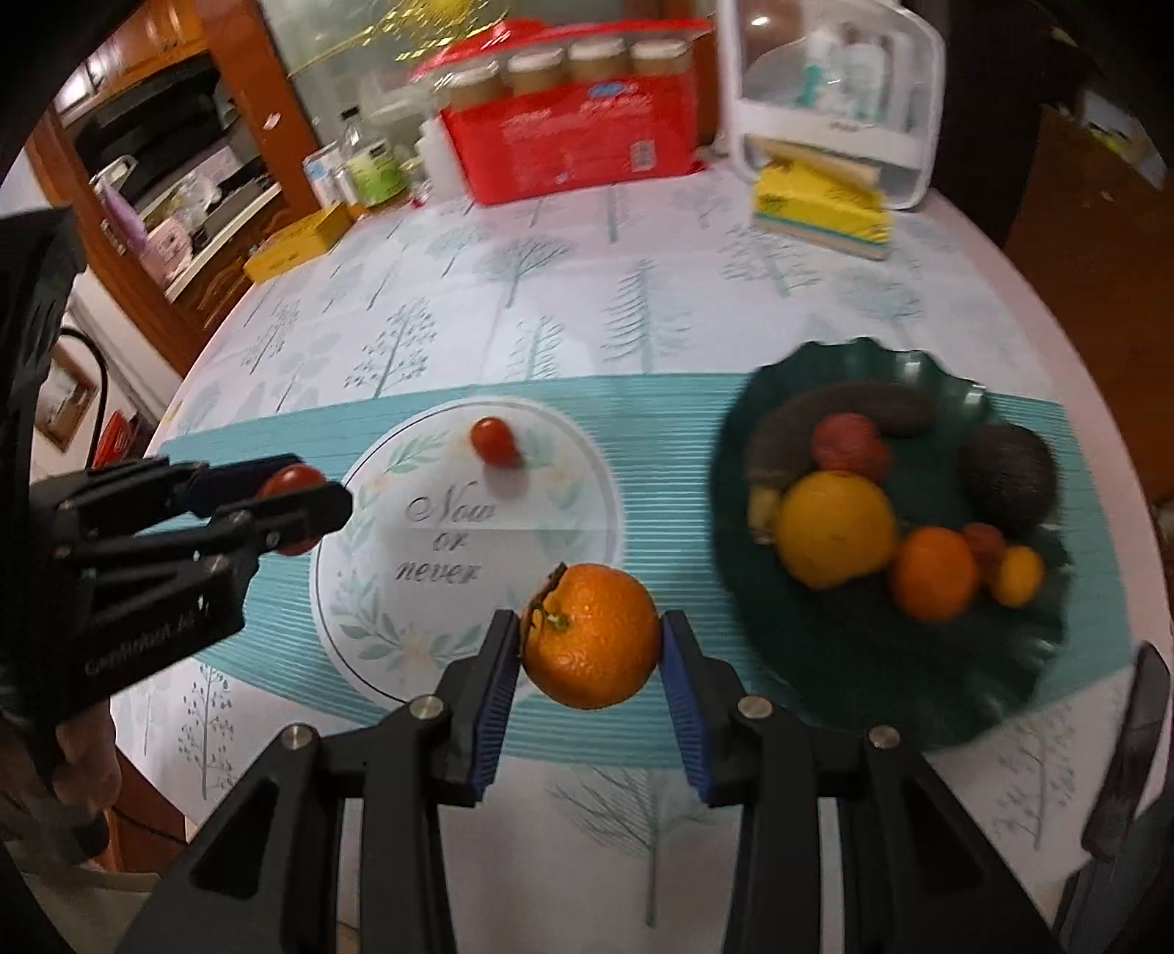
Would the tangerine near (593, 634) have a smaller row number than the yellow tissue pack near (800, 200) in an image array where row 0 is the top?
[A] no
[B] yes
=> [A]
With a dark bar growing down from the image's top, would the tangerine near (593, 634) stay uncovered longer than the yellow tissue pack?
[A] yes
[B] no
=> [A]
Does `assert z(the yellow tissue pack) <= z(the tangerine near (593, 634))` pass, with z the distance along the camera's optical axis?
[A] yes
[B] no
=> [B]
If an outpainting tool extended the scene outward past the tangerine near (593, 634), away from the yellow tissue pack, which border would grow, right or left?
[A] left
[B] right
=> [A]
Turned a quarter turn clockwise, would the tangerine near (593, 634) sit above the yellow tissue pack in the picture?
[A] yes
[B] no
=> [A]
